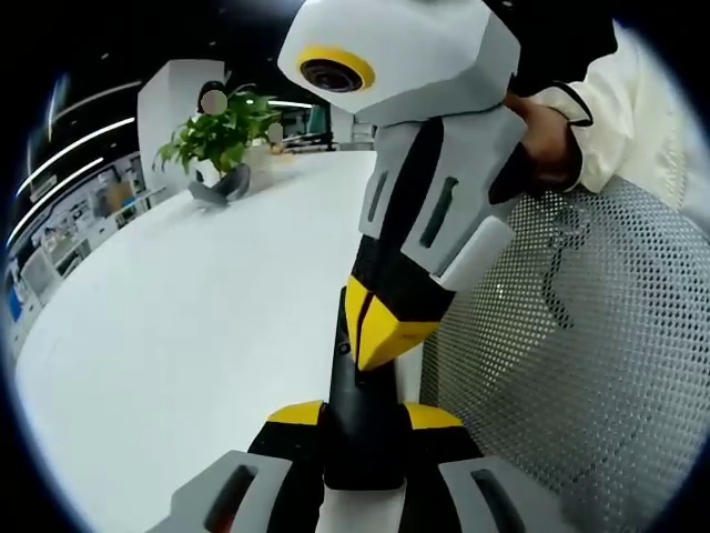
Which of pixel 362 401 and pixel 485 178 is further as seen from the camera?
pixel 362 401

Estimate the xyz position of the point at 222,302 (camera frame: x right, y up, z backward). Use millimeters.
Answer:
(-141, -17, -197)

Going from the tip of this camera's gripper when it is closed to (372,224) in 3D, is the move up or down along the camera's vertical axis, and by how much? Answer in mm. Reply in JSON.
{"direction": "up", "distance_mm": 80}

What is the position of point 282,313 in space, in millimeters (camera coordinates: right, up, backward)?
(-71, -24, -187)

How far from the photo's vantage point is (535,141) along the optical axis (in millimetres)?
66

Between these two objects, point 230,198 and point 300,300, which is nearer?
point 300,300

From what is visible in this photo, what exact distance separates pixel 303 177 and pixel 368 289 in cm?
66.3

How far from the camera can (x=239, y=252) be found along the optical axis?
275 millimetres

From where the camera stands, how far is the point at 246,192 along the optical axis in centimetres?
52.6

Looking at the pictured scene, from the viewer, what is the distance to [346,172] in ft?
2.195

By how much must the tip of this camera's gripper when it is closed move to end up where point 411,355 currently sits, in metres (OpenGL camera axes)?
(0.033, 0.002, -0.031)

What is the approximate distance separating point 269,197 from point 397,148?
1.569 feet

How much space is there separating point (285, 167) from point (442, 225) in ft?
2.856

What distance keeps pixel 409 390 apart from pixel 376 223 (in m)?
0.098

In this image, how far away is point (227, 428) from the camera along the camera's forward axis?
105 millimetres

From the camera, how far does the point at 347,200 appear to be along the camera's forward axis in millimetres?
425

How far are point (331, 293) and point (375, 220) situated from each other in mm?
111

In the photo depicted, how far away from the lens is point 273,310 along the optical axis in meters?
0.191

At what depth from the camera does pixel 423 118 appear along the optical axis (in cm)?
7.7

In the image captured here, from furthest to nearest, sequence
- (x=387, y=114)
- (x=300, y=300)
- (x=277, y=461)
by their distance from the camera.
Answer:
(x=300, y=300)
(x=387, y=114)
(x=277, y=461)

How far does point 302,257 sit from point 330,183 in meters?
0.368

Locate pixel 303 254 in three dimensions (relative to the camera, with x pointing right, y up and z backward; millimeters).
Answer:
(-74, 35, -265)

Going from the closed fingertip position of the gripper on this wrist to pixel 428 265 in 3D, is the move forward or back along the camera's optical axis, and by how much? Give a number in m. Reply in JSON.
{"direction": "back", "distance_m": 0.044}

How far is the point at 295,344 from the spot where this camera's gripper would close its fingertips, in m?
0.063

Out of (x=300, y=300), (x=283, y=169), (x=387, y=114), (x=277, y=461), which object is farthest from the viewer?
(x=283, y=169)

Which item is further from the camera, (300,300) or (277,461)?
(300,300)

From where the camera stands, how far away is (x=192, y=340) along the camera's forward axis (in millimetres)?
158
